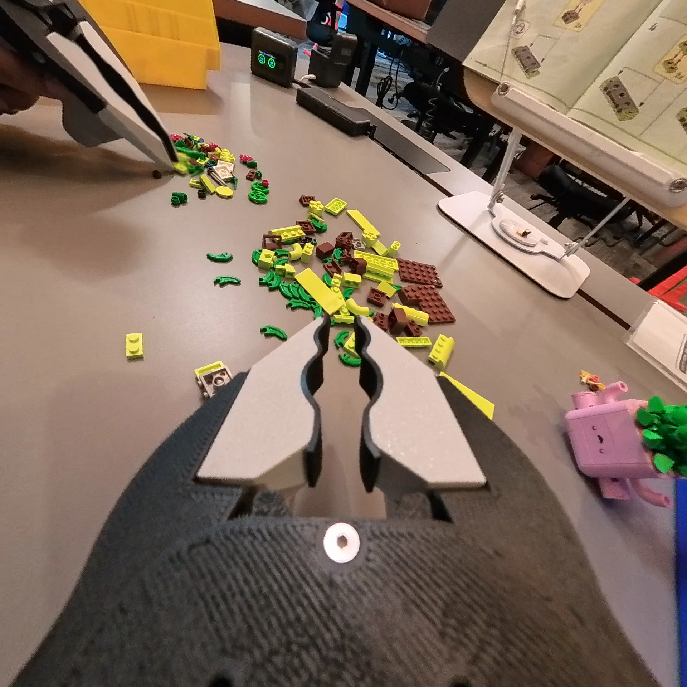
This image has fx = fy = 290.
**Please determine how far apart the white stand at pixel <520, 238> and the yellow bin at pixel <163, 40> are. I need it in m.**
Roughly 0.538m

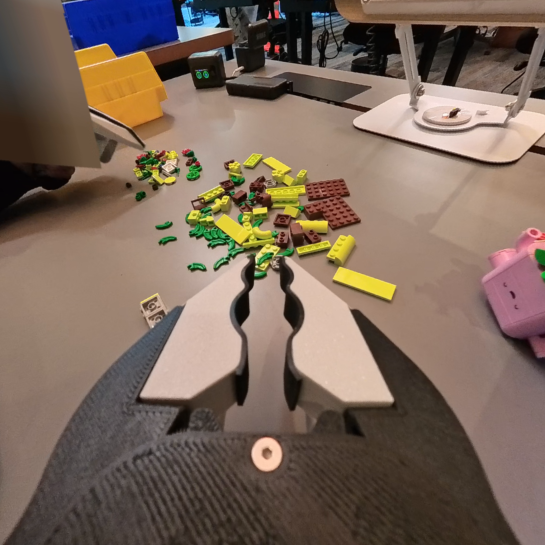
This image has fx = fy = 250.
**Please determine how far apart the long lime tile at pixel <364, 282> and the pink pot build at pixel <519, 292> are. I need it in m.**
Roughly 0.093m

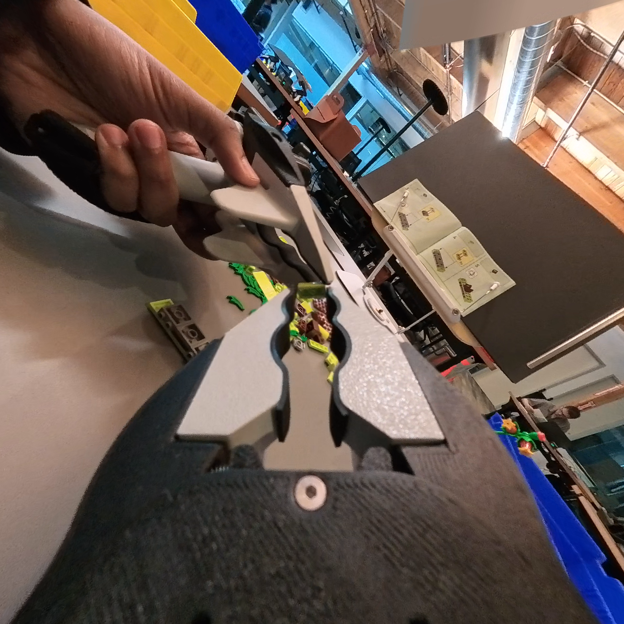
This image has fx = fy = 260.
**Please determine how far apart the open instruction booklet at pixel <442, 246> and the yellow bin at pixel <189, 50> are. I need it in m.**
Roughly 0.514m

